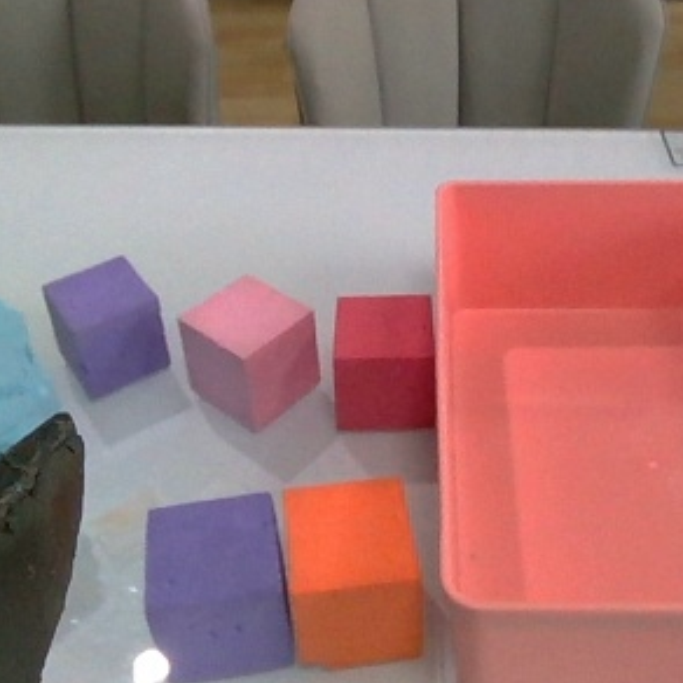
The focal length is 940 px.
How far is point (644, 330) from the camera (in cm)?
64.4
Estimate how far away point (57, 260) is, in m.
0.745
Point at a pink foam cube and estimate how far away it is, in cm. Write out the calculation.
Position in the image: (246, 340)
Opposite edges: (215, 295), (289, 406)
Apparent size = √((289 − 215)² + (406 − 295)²) = 133 px
Physical size ≈ 8.4 cm
Distance from the camera = focal length × physical size / apparent size = 940 × 8.4 / 133 = 59.4 cm
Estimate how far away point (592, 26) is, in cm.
114.8
